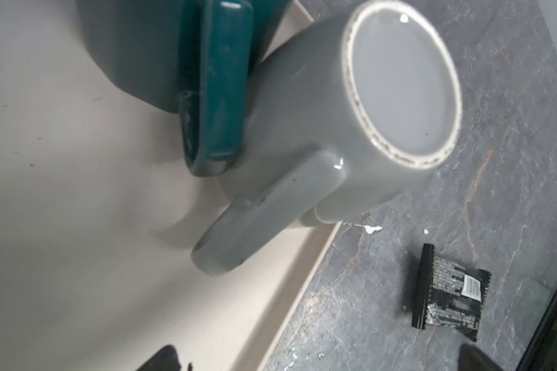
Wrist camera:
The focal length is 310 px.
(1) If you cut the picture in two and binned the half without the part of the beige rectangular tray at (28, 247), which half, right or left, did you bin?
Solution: Right
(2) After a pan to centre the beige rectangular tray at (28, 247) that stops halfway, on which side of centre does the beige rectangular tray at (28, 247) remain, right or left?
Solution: Left
